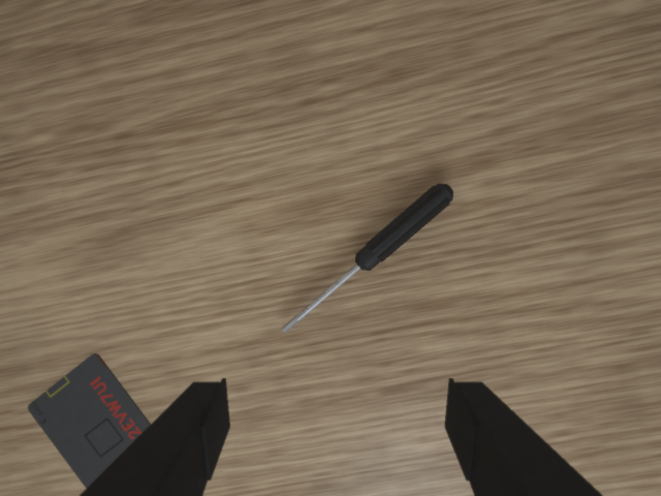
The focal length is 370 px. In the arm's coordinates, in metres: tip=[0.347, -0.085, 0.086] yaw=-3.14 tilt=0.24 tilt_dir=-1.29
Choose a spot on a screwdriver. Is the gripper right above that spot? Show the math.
Screwdriver: at (388, 240)
Spot straight below the gripper: (347, 316)
Error right in the picture ≈ 0.020 m
Error up in the picture ≈ 0.041 m
Picture right, in the arm's axes = (cos(yaw), sin(yaw)) = (cos(-3.14), sin(-3.14)) = (-1.000, -0.002)
Picture up, in the arm's axes = (-sin(yaw), cos(yaw)) = (0.002, -1.000)
Move = error right × picture right + error up × picture up = 0.020 × (-1.000, -0.002) + 0.041 × (0.002, -1.000) = (-0.020, -0.041) m
Target = tip + move = (0.347, -0.085) + (-0.020, -0.041) = (0.327, -0.126) m
Length of the move = √((-0.020)² + (-0.041)²) = 0.046 m
Lined up (within 0.02 m)? 0.046 ≥ 0.02, so no
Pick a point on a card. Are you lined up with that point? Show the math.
Card: at (89, 417)
Spot straight below the gripper: (347, 316)
Error right in the picture ≈ -0.146 m
Error up in the picture ≈ -0.060 m
Picture right, in the arm's axes = (cos(yaw), sin(yaw)) = (cos(-3.14), sin(-3.14)) = (-1.000, -0.002)
Picture up, in the arm's axes = (-sin(yaw), cos(yaw)) = (0.002, -1.000)
Move = error right × picture right + error up × picture up = -0.146 × (-1.000, -0.002) + (-0.060) × (0.002, -1.000) = (0.146, 0.060) m
Target = tip + move = (0.347, -0.085) + (0.146, 0.060) = (0.493, -0.025) m
Length of the move = √(0.146² + 0.060²) = 0.158 m
Lined up (within 0.02 m)? 0.158 ≥ 0.02, so no
